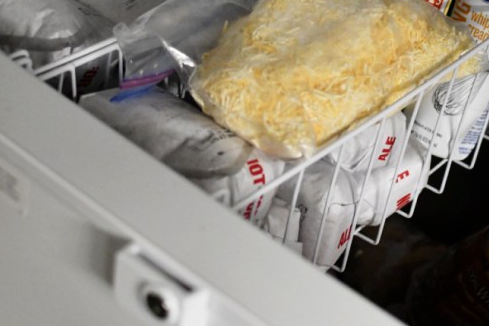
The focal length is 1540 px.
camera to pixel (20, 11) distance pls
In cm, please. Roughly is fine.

117

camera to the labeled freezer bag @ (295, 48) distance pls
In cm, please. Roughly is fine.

113

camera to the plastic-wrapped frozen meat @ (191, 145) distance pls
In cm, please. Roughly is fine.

110

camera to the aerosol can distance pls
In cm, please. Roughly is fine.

129

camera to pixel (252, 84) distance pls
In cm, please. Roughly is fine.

111

